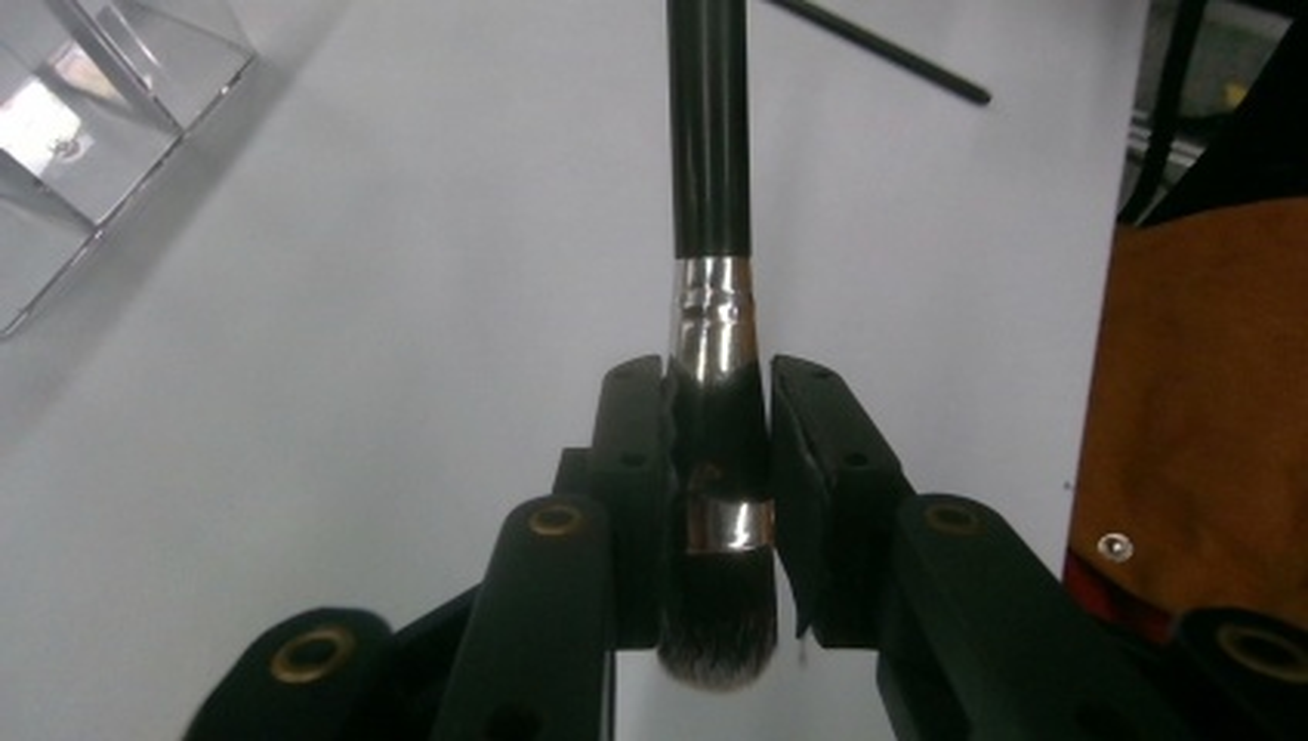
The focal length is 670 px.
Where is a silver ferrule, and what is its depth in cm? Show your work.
Pixel: (714, 334)
Edges: (714, 257), (714, 381)
Size in the image = 381 - 257 = 124 px
Real size ≈ 1.5 cm
Distance = focal length × real size / size in the image = 670 × 1.5 / 124 = 8.1 cm
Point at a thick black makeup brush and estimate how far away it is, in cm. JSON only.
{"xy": [720, 594], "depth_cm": 8.7}
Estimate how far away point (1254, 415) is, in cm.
24.8
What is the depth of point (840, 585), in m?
0.075
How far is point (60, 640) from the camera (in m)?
0.168
